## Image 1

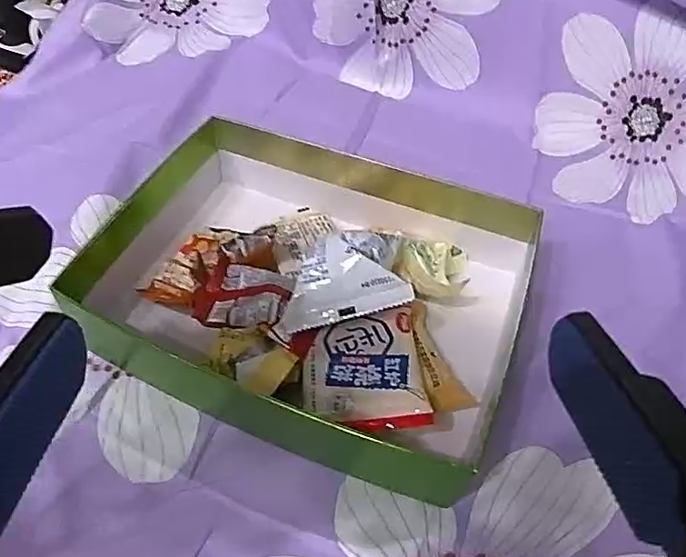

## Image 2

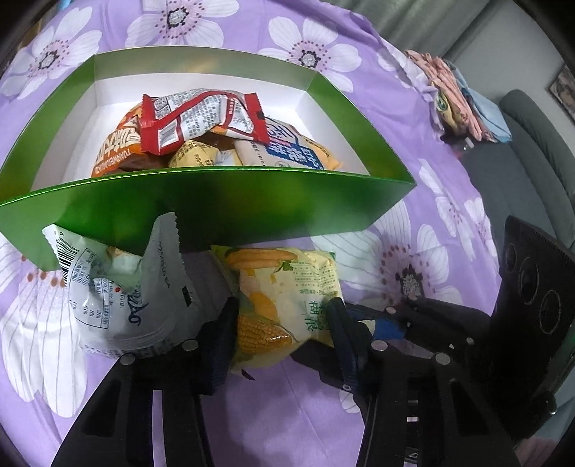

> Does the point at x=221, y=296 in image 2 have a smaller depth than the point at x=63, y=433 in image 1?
yes
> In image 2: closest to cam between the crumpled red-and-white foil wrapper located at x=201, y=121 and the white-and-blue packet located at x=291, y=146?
the crumpled red-and-white foil wrapper
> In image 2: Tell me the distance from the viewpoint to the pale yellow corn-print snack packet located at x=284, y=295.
approx. 107 mm
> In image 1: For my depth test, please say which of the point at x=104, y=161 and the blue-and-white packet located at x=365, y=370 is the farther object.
the point at x=104, y=161
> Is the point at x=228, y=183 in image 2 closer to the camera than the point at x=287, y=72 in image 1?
yes
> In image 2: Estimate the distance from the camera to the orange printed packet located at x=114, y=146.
approx. 95 mm
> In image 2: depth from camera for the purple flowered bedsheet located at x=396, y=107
approx. 445 mm
